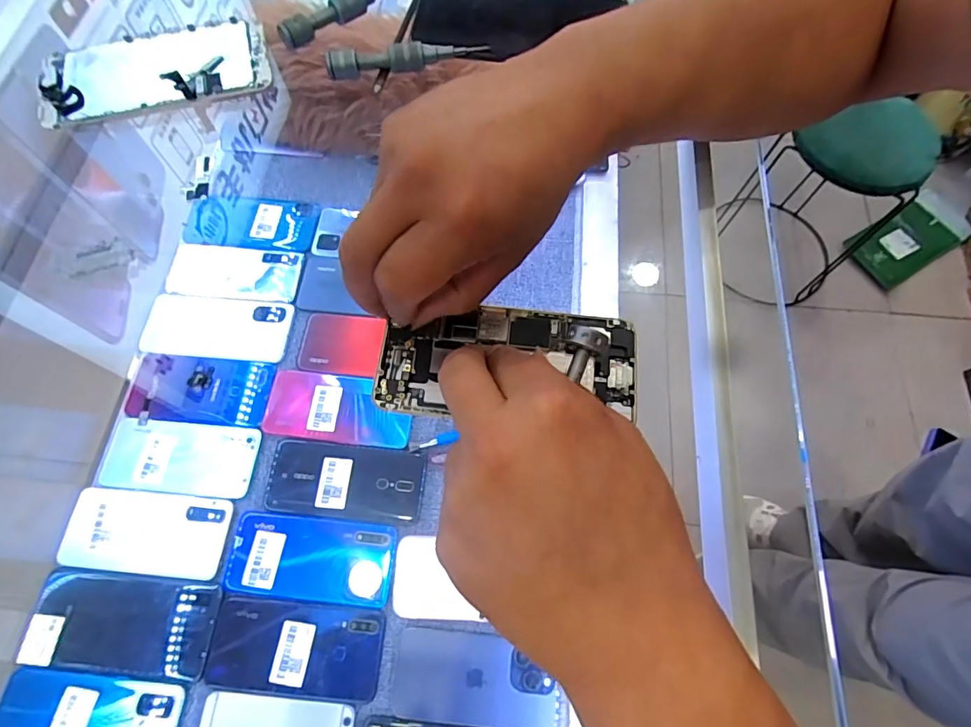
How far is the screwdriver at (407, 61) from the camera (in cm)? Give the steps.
Edges: (325, 67), (488, 47)
Real size parallel to the image plane ~ 11.3 cm
Size in pixels = sqrt((488 - 325)**2 + (67 - 47)**2) = 164 px
Focal length ~ 490 px
Distance from the camera = focal length * real size / size in pixels = 490 * 11.3 / 164 = 33.8 cm
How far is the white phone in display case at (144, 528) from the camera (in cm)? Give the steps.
Edges: (67, 525), (226, 541)
Real size parallel to the image plane ~ 16.3 cm
Size in pixels = sqrt((226 - 67)**2 + (541 - 525)**2) = 160 px
Distance from the camera = focal length * real size / size in pixels = 490 * 16.3 / 160 = 49.9 cm
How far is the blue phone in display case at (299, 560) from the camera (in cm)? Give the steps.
Edges: (227, 552), (391, 568)
Real size parallel to the image plane ~ 16.2 cm
Size in pixels = sqrt((391 - 227)**2 + (568 - 552)**2) = 165 px
Distance from the camera = focal length * real size / size in pixels = 490 * 16.2 / 165 = 48.1 cm
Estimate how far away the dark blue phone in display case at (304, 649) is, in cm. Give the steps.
Edges: (211, 639), (381, 660)
Real size parallel to the image plane ~ 16.0 cm
Size in pixels = sqrt((381 - 211)**2 + (660 - 639)**2) = 171 px
Distance from the camera = focal length * real size / size in pixels = 490 * 16.0 / 171 = 45.8 cm
